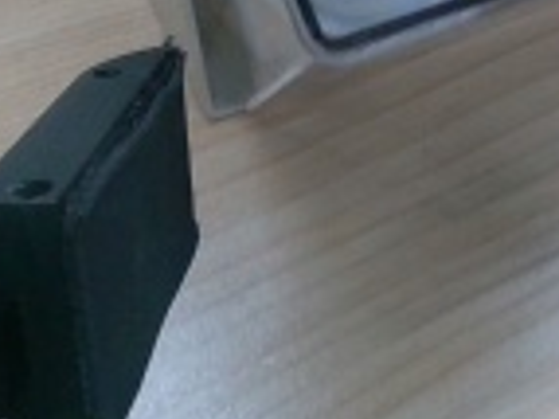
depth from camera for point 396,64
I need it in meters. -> 0.217 m
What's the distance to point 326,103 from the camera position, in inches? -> 8.3 in
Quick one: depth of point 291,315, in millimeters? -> 187 mm
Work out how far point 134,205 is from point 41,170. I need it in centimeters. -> 1.2 cm
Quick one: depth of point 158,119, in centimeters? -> 9.3 cm
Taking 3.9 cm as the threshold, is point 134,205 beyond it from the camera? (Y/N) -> Y
